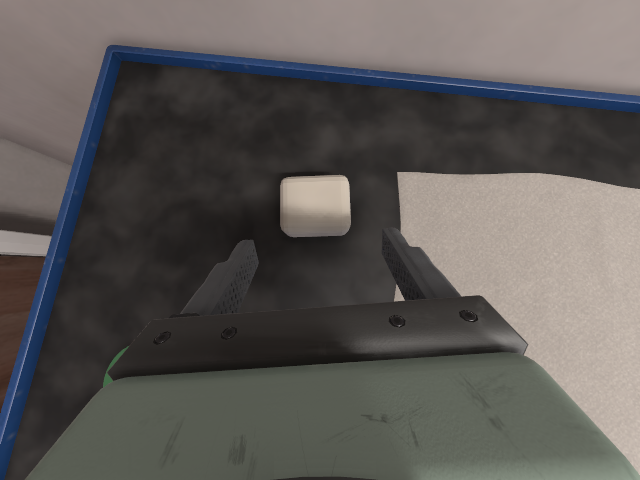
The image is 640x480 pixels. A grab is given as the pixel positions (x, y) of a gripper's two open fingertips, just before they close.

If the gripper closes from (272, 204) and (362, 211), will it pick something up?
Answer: Yes

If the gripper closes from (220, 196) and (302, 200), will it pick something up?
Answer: No

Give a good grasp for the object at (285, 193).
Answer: [[274, 211], [360, 209]]

